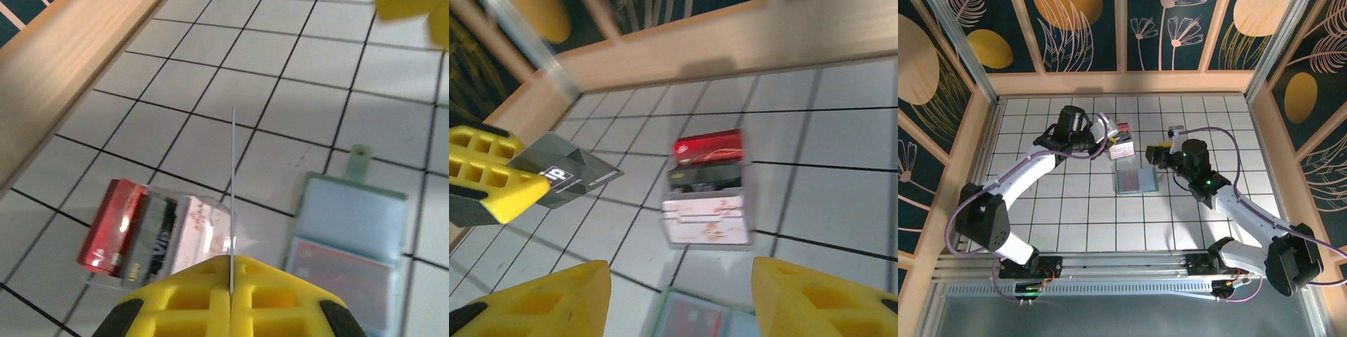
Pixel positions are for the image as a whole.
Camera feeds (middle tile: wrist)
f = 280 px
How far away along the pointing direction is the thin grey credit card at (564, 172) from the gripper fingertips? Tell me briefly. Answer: About 9.1 centimeters.
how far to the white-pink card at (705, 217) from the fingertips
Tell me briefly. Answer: My estimate: 22.6 centimeters.
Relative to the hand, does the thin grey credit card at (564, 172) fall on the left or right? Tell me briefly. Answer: Left, I think.
